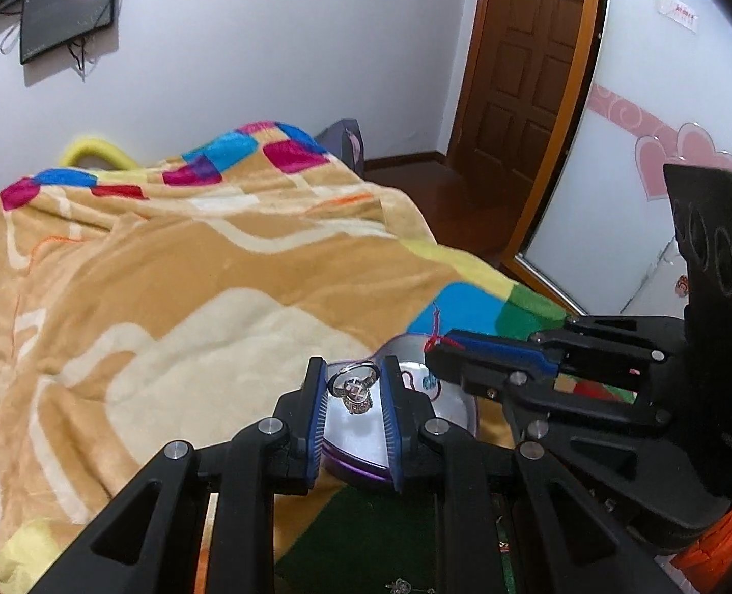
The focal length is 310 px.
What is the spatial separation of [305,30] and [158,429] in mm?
1480

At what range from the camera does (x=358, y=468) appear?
13.4 cm

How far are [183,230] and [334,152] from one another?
1.163 m

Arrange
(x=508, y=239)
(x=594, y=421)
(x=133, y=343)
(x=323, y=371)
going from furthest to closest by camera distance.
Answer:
(x=508, y=239)
(x=133, y=343)
(x=323, y=371)
(x=594, y=421)

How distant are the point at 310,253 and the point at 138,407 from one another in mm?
197

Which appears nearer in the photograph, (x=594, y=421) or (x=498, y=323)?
(x=594, y=421)

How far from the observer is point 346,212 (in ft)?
1.404

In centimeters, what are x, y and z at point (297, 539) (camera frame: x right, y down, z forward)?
(-3.4, 12.6, 12.3)

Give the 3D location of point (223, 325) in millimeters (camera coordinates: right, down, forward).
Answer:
(-106, 22, 215)

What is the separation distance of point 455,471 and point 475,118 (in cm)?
208.8

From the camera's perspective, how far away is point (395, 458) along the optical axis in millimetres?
74

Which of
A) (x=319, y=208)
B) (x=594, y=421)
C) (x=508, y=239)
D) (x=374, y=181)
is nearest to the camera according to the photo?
(x=594, y=421)

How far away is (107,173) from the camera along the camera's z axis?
1.475 ft

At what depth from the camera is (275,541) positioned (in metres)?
0.119

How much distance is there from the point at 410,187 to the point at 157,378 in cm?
173.9

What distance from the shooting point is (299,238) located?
29.7 cm

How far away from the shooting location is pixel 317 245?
0.295m

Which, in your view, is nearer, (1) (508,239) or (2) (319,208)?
(2) (319,208)

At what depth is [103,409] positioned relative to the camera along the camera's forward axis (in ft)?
0.480

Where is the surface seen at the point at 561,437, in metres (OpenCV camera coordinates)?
(0.060, 0.043, 0.075)

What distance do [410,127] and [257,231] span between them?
5.905ft

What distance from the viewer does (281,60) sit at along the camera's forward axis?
1.021 meters

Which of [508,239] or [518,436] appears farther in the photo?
[508,239]
